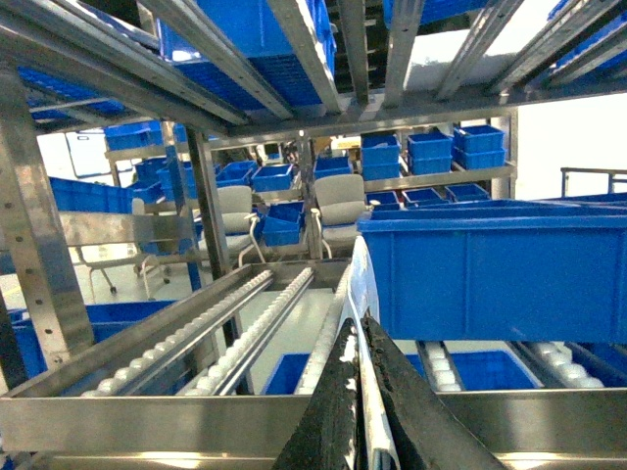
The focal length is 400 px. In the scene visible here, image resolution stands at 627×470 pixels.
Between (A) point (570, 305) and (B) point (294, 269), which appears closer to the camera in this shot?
(A) point (570, 305)

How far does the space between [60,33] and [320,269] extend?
956mm

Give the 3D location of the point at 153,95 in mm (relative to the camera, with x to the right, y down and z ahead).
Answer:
(-357, -310, 825)

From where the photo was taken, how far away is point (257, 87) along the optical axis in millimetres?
861

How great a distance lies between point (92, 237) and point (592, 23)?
1.062 meters

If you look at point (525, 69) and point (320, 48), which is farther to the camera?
point (525, 69)

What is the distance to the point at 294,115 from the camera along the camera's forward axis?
1.209m

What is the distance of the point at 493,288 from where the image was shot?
0.541 metres

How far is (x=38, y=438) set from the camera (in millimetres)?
499

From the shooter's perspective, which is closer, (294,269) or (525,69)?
(525,69)

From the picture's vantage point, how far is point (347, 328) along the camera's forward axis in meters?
0.089

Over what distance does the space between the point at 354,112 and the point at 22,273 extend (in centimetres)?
93.2

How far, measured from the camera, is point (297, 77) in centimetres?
90.0

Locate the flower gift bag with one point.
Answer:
(361,294)

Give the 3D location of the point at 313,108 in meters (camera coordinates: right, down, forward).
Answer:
(-0.027, -0.407, 1.191)

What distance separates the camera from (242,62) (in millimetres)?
750

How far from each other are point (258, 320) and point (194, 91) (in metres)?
0.516

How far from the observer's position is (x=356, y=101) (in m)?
1.185
